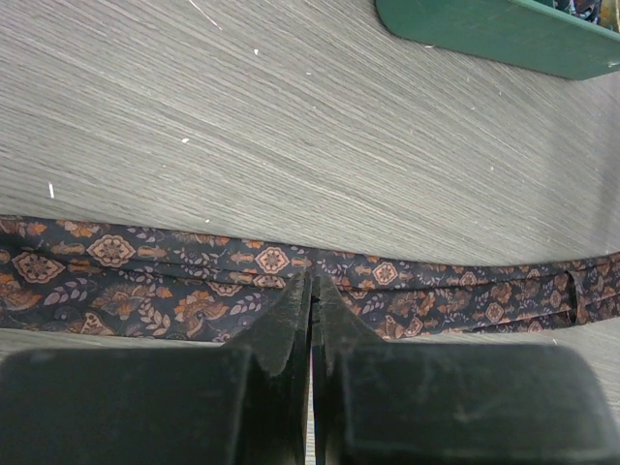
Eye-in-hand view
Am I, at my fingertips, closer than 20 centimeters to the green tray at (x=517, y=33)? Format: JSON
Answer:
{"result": false}
